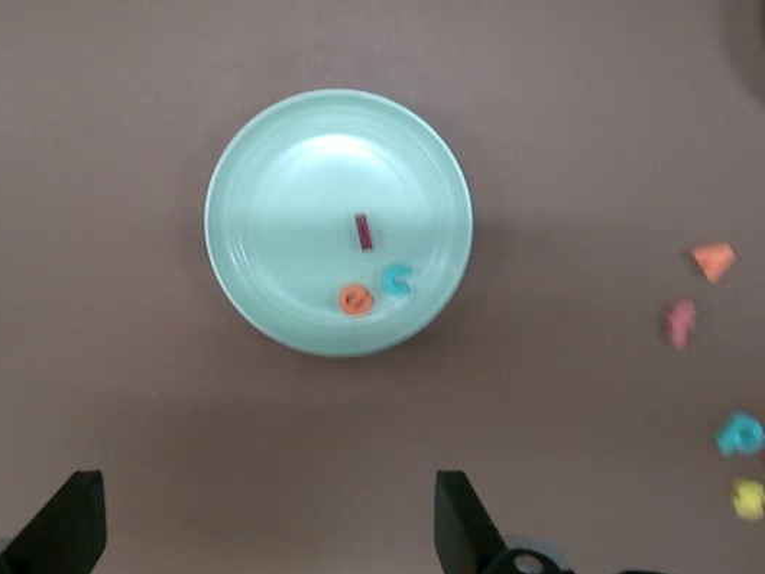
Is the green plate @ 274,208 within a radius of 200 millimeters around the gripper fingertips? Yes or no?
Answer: No
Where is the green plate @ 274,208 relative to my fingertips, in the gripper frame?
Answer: Left by 16 millimeters / up by 86 millimeters / forward by 278 millimeters
